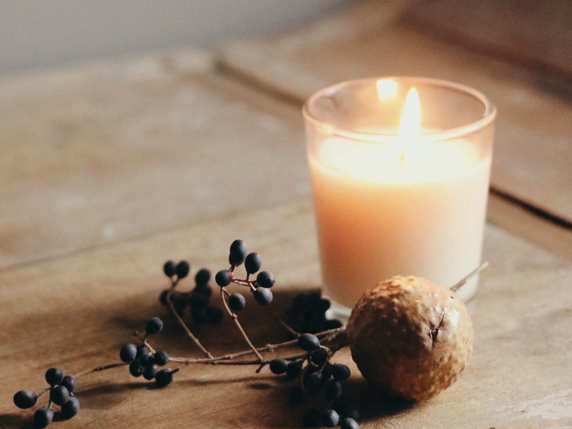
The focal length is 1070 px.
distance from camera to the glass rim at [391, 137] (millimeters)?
369 millimeters from the camera.

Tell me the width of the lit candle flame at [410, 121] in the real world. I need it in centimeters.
About 0.7 centimeters, judging by the image.

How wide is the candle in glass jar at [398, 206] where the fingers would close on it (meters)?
That'd be about 0.068 meters.

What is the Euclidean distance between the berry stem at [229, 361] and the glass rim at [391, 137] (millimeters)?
Close to 100 millimeters.

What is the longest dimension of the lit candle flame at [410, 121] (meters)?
Maybe 0.028 meters.

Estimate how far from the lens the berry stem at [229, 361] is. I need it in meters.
Maybe 0.393 meters.

